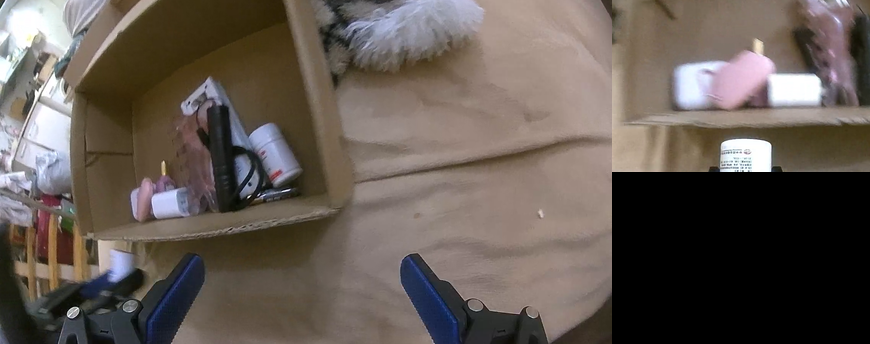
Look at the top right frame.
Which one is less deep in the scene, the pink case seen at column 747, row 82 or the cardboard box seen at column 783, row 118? Closer: the cardboard box
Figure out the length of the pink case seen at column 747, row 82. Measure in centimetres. Approximately 5.7 cm.
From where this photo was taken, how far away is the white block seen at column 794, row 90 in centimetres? About 17.3 cm.
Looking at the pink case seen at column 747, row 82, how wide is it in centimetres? My estimate is 3.6 cm.
